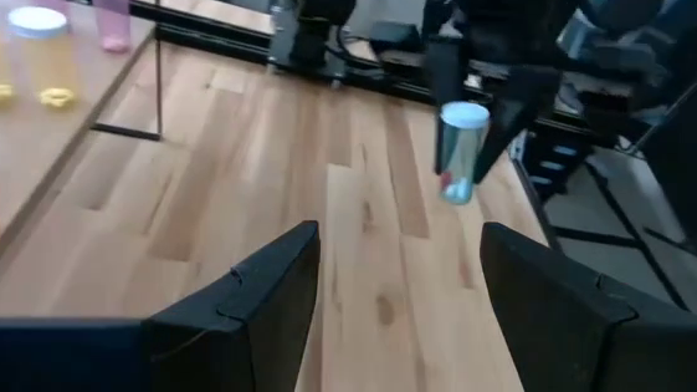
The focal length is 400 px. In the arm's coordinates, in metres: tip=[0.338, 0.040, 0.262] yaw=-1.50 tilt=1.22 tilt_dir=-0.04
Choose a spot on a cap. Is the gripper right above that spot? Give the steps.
Cap: at (36, 23)
Where the gripper would land: below the image
Gap right in the image ≈ -0.200 m
Gap up in the image ≈ 0.163 m
Image right, in the arm's axes = (cos(yaw), sin(yaw)) = (cos(-1.50), sin(-1.50)) = (0.071, -0.997)
Image up, in the arm's axes = (-sin(yaw), cos(yaw)) = (0.997, 0.071)
Move = gap right * image right + gap up * image up = -0.200 * (0.071, -0.997) + 0.163 * (0.997, 0.071) = (0.148, 0.211) m
New position = tip + move = (0.338, 0.040) + (0.148, 0.211) = (0.486, 0.251) m
Distance to move = sqrt(0.148^2 + 0.211^2) = 0.258 m
Lined up (within 0.02 m)? 0.258 >= 0.02, so no
